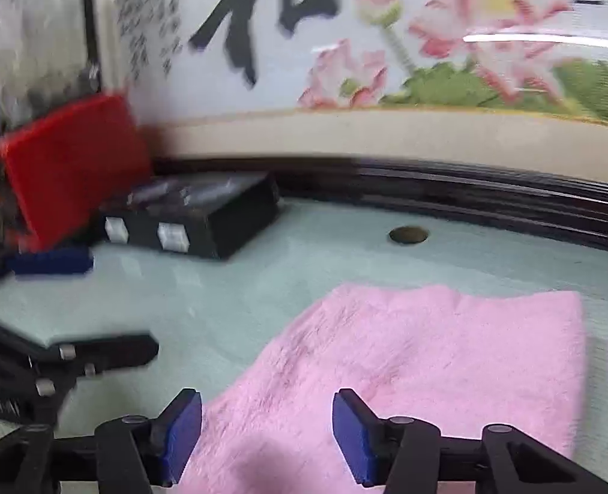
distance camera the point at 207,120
The camera's distance to the point at 207,120 comes out to 535 millimetres.

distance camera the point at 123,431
The camera's distance to the point at 123,431 comes out to 85 millimetres.

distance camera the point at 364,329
The camera's distance to the point at 364,329 comes out to 228 millimetres.

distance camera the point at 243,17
The camera's distance to the point at 243,17 comes out to 453 millimetres.

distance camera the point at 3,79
The camera's distance to the point at 3,79 comes out to 433 millimetres.

